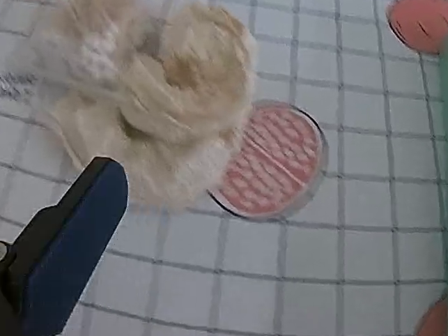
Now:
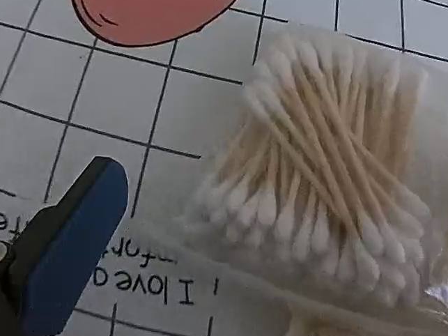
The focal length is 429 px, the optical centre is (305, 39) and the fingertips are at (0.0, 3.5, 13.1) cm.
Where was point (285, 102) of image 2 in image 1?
[77, 0]
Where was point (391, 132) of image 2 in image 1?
[116, 5]
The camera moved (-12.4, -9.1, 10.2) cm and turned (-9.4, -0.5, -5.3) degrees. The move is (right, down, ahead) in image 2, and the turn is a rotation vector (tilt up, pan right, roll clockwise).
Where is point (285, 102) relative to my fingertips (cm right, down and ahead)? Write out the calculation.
Same point in image 1: (77, 0)
Lens distortion: too large to triangulate
Estimated depth ≈ 11.8 cm
Right of the camera = (x - centre x) * depth / focal length = (285 - 305) * 11.8 / 429 = -0.6 cm
Down from the camera = (y - centre y) * depth / focal length = (102 - 39) * 11.8 / 429 = 1.7 cm
From the fingertips = (right, down, depth) - fingertips = (-0.6, 1.7, 11.8) - (0.0, 3.5, 13.1) = (-0.6, -1.8, -1.3) cm
Between the fingers? no
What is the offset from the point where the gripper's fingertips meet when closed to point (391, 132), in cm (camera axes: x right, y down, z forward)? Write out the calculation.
Same point in image 1: (116, 5)
Lens distortion: too large to triangulate
Estimated depth ≈ 11.3 cm
Right of the camera = (x - centre x) * depth / focal length = (391 - 305) * 11.3 / 429 = 2.3 cm
Down from the camera = (y - centre y) * depth / focal length = (132 - 39) * 11.3 / 429 = 2.4 cm
From the fingertips = (right, down, depth) - fingertips = (2.3, 2.4, 11.3) - (0.0, 3.5, 13.1) = (2.3, -1.1, -1.8) cm
Between the fingers? maybe
